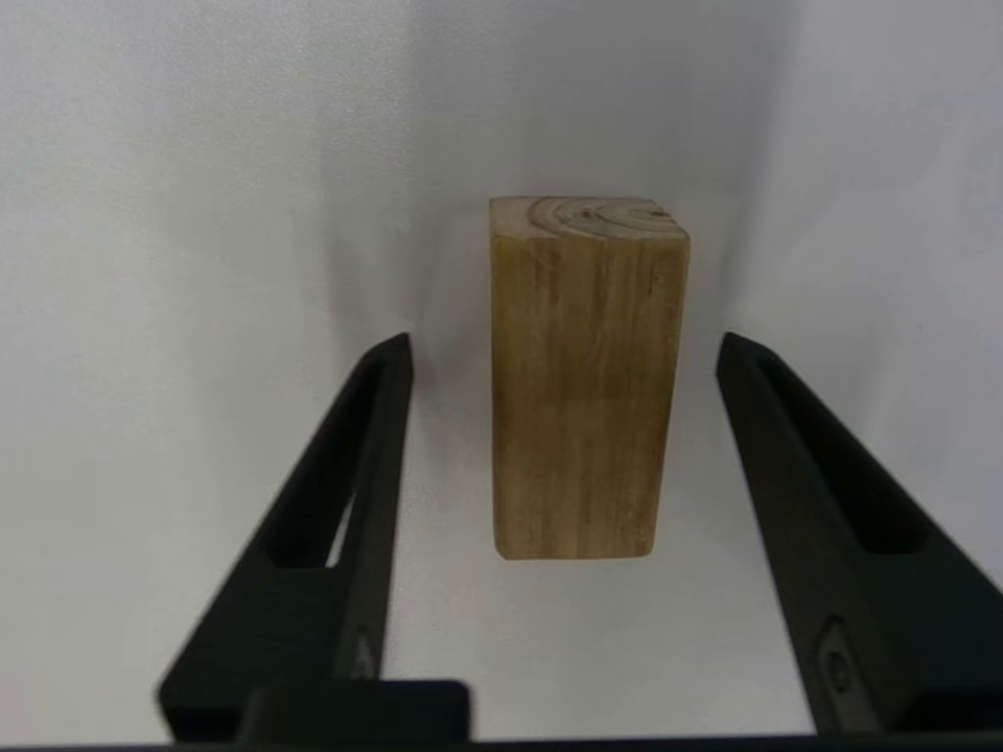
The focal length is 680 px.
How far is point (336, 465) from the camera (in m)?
0.10
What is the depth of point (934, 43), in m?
0.11
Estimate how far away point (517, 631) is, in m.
0.16
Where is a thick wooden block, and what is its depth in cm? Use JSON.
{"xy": [587, 377], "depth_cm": 10.9}
